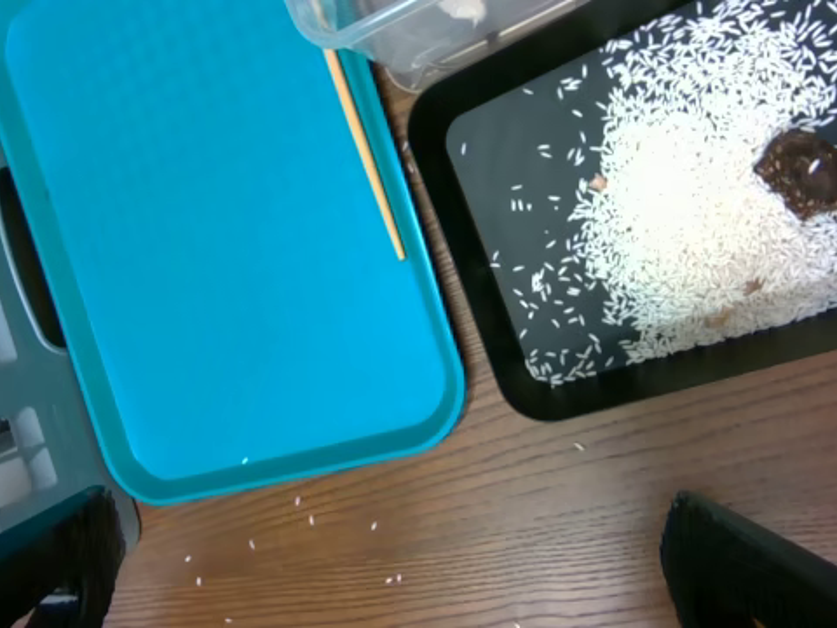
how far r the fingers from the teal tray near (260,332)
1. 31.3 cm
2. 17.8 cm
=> 1
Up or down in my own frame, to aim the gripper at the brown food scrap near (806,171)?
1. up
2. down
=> 1
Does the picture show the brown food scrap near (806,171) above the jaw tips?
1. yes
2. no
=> 1
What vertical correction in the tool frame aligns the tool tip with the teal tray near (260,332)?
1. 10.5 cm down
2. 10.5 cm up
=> 1
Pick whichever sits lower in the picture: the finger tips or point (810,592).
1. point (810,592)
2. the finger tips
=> 1
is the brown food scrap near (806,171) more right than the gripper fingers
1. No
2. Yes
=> 2
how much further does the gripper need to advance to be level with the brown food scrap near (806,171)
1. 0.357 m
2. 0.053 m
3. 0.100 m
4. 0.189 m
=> 4
